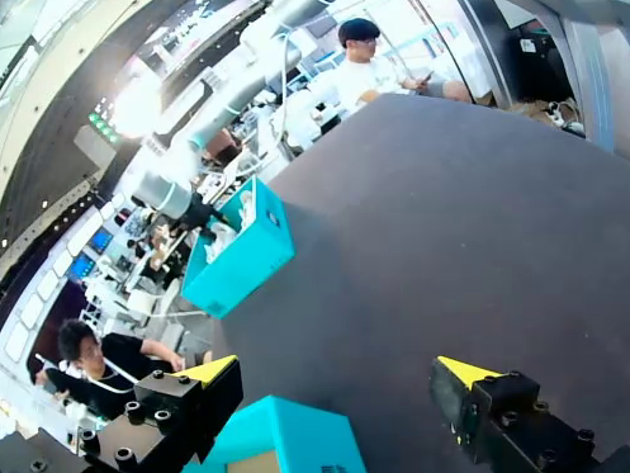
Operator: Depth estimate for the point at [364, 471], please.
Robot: Approximately 23 centimetres.
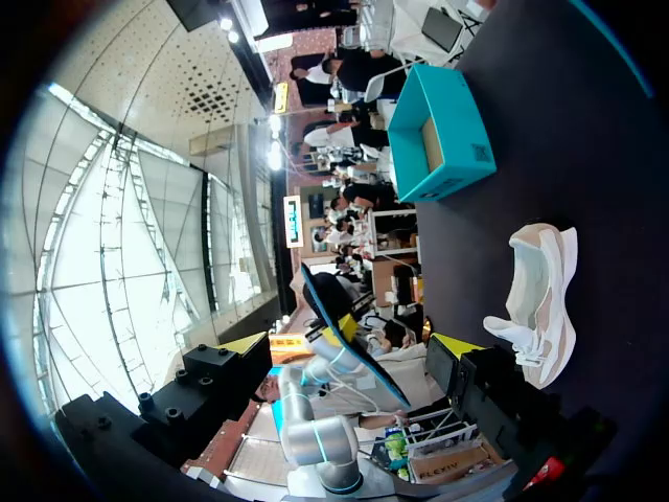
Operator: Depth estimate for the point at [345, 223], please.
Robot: Approximately 390 centimetres.
